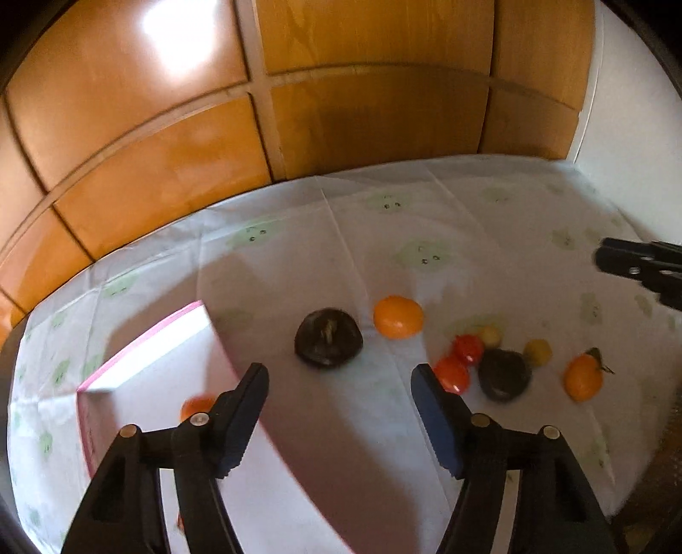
> For my lab report, what is the width of the round orange near (399,318)? Tell me briefly.
Measured across, the round orange near (399,318) comes to 3.9 cm.
> How far does the camera sit from the round orange near (399,318)? Tell me briefly.
From the viewpoint of this photo, the round orange near (399,318) is 18.7 cm away.
